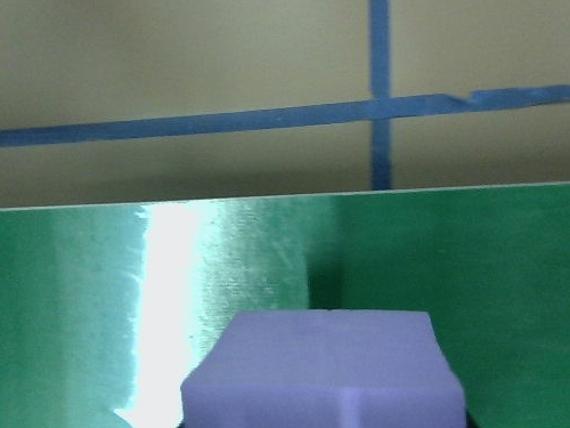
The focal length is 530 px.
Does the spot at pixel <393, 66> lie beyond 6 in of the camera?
yes
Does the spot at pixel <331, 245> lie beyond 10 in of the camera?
no
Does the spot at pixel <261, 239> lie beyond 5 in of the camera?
yes
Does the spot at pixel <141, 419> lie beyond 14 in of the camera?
no
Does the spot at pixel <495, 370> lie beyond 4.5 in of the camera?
yes
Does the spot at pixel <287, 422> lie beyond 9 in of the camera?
no
